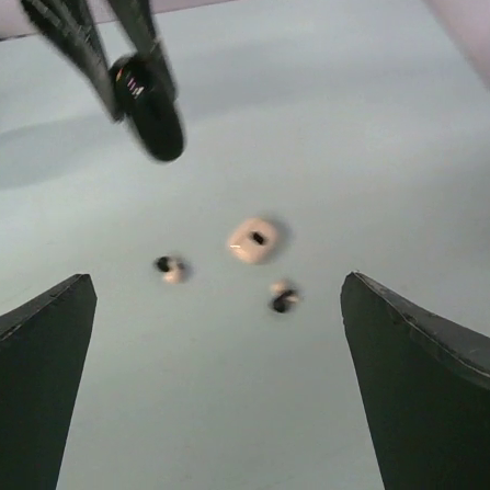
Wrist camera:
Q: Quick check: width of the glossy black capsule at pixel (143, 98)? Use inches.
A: The physical width of the glossy black capsule at pixel (143, 98) comes out to 0.9 in.
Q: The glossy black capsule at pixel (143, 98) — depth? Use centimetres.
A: The glossy black capsule at pixel (143, 98) is at a depth of 22.0 cm.
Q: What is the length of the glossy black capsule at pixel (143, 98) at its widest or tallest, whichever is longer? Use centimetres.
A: The length of the glossy black capsule at pixel (143, 98) is about 5.3 cm.
